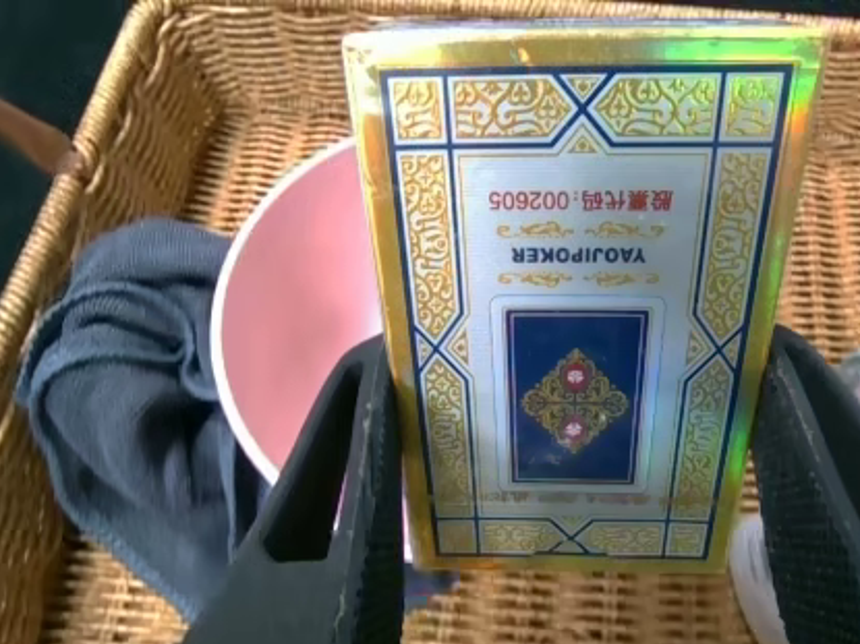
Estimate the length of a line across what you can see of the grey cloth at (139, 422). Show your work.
True span ≈ 13.1 cm
Opposite edges: (108, 233), (168, 599)
Span in pixels = √((168 − 108)² + (599 − 233)²) = 371 px
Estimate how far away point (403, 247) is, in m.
0.089
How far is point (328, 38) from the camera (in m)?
0.296
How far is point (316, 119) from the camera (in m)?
0.326
